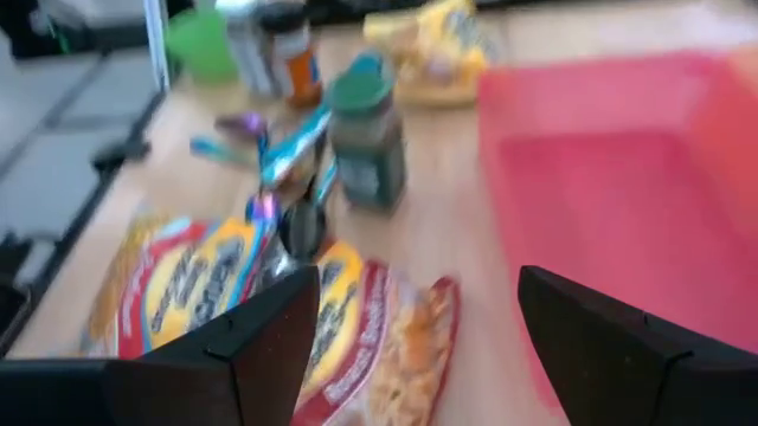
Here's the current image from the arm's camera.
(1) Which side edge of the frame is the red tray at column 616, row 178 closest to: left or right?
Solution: right
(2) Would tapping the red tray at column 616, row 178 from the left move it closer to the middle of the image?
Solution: no
